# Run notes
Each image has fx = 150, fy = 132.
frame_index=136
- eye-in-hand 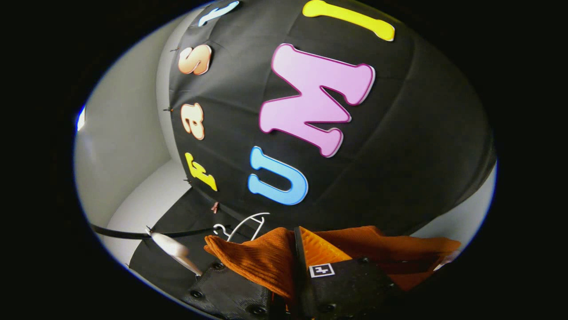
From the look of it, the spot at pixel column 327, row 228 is 0.662 m from the camera.
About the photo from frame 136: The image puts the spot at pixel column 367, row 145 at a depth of 0.359 m.
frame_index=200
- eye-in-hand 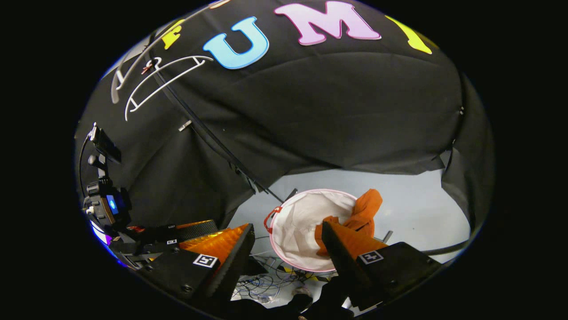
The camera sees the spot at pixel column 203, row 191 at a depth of 1.008 m.
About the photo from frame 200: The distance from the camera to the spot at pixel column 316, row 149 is 0.825 m.
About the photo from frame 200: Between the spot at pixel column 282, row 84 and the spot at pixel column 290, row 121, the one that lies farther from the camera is the spot at pixel column 290, row 121.
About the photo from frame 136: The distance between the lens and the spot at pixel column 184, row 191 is 1.132 m.
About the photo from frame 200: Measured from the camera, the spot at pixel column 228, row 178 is 1.067 m away.
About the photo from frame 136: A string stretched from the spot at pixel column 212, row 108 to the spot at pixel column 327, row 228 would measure 0.864 m.
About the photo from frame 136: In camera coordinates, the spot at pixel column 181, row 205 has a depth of 0.979 m.
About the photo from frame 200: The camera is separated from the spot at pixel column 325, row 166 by 1.059 m.
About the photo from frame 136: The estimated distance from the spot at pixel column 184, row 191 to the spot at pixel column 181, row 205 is 0.200 m.
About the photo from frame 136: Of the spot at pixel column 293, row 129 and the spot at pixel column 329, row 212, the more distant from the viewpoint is the spot at pixel column 329, row 212.
